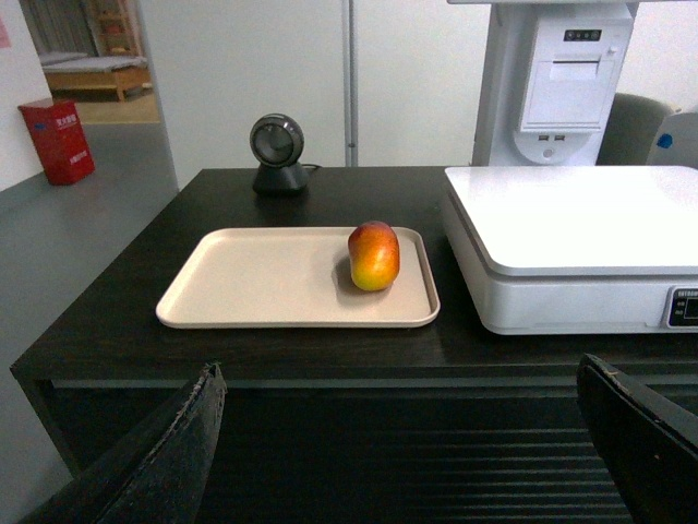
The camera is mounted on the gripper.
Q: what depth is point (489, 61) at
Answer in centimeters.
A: 66.1 centimeters.
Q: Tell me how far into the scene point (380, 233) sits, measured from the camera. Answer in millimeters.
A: 506 millimeters.
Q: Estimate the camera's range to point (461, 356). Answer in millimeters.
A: Around 408 millimeters.
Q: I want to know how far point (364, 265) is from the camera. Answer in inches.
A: Maybe 18.7 inches.
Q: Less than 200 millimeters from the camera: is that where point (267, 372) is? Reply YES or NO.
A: NO.
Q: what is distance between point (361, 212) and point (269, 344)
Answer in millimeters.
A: The distance is about 330 millimeters.
